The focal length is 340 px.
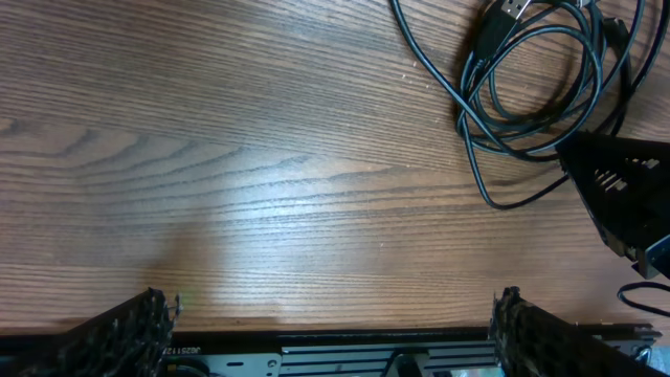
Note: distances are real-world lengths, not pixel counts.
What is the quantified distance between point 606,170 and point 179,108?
301 mm

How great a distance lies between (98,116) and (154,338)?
0.601 feet

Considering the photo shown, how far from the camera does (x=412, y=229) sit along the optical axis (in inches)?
12.47

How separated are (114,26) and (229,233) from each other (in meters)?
0.16

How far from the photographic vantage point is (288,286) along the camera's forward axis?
327mm

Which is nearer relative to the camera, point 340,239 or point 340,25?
point 340,25

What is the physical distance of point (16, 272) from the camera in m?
0.26

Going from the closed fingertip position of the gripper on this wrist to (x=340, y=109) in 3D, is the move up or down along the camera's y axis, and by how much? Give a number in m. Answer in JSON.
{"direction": "up", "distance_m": 0.090}

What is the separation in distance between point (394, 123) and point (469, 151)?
0.06 meters

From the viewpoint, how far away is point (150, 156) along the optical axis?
0.23 meters

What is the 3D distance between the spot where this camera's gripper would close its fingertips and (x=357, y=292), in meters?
0.27

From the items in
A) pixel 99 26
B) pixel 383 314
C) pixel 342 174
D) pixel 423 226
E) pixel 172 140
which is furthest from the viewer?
pixel 383 314

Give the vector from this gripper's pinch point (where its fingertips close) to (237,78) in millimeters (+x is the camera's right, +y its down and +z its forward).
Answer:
(-63, -105, 122)

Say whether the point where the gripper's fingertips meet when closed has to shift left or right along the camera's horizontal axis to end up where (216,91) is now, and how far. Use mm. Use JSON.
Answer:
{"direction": "left", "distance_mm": 77}

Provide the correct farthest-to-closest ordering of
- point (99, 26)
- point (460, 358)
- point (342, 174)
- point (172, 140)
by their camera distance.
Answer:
point (460, 358), point (342, 174), point (172, 140), point (99, 26)

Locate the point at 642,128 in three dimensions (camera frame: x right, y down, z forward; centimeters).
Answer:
(27.4, -5.5, 30.2)

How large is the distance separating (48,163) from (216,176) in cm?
10.6

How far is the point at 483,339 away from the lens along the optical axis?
0.41 m

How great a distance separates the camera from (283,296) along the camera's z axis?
33.3cm

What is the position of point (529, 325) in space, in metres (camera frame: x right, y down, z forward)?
(0.047, 0.033, 0.083)

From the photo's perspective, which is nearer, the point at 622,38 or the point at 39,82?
the point at 39,82

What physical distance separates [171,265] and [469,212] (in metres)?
0.27

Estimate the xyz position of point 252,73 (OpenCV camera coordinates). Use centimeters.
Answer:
(-5.4, -7.4, 21.8)

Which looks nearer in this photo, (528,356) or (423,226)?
(528,356)

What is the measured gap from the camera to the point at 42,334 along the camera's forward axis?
0.30 meters

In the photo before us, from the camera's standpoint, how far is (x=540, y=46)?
24.3 centimetres

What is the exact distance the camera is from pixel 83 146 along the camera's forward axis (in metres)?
0.22
